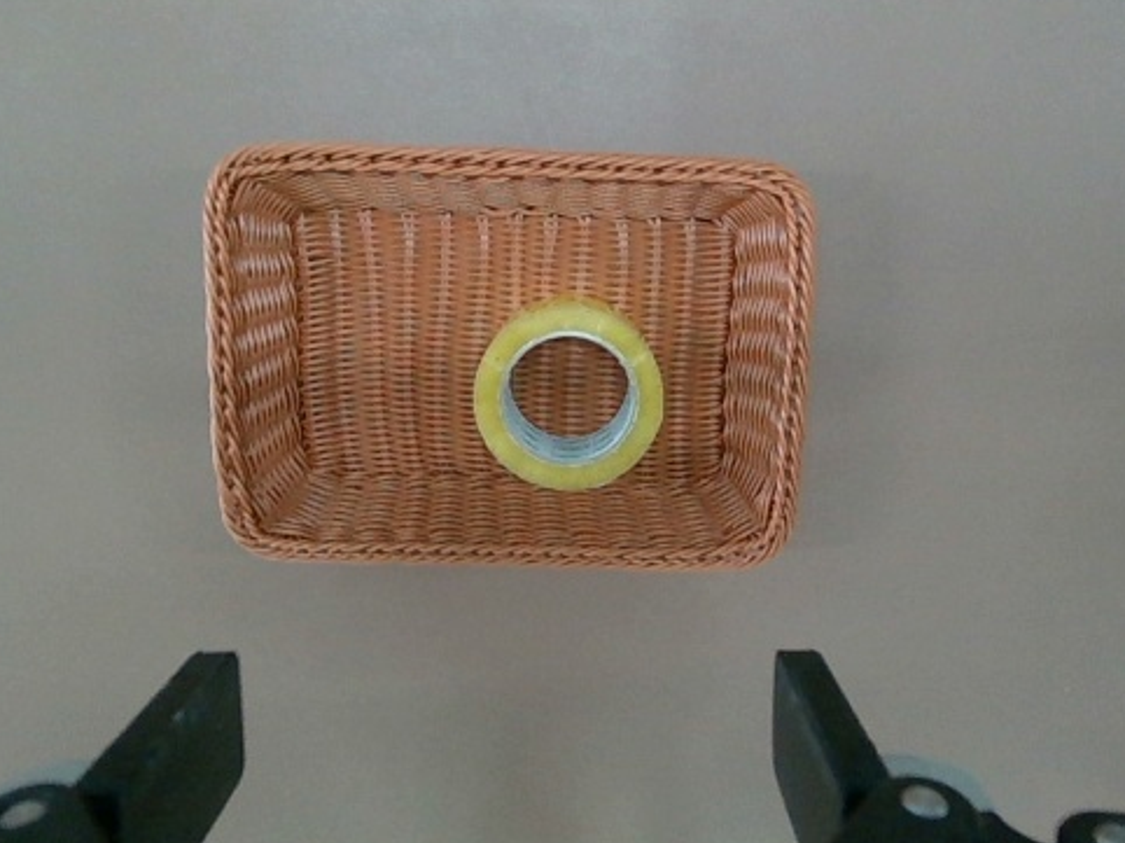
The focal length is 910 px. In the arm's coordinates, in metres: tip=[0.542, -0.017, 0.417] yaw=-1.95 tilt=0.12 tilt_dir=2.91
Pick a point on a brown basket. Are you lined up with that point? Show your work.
Brown basket: at (365, 267)
Going straight down, the gripper lands at: (539, 307)
Offset right in the picture ≈ -0.108 m
Offset up in the picture ≈ 0.020 m
Picture right, in the arm's axes = (cos(yaw), sin(yaw)) = (cos(-1.95), sin(-1.95)) = (-0.370, -0.929)
Picture up, in the arm's axes = (-sin(yaw), cos(yaw)) = (0.929, -0.370)
Move = offset right × picture right + offset up × picture up = -0.108 × (-0.370, -0.929) + 0.020 × (0.929, -0.370) = (0.059, 0.093) m
New position = tip + move = (0.542, -0.017) + (0.059, 0.093) = (0.601, 0.076) m
Distance to move = √(0.059² + 0.093²) = 0.110 m
Lined up (within 0.02 m)? 0.110 ≥ 0.02, so no
